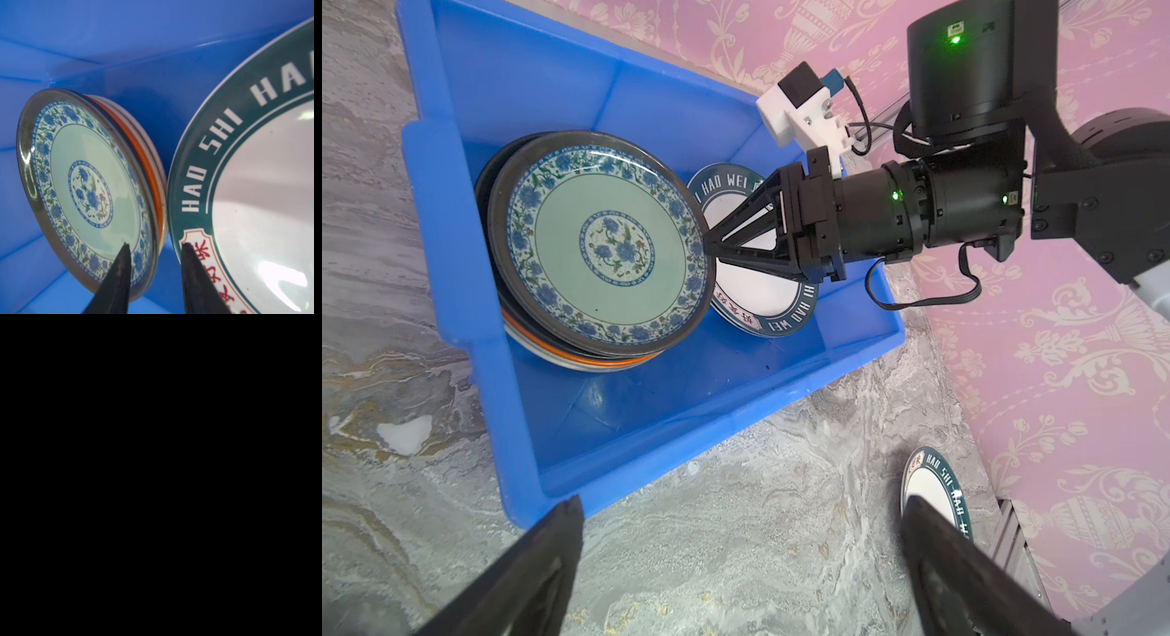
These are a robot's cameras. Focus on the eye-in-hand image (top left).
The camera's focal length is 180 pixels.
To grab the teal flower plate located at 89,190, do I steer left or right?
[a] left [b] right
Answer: [a]
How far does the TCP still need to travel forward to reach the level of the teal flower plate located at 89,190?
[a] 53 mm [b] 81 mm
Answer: [a]
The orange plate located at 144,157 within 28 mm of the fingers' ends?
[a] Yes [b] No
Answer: [b]
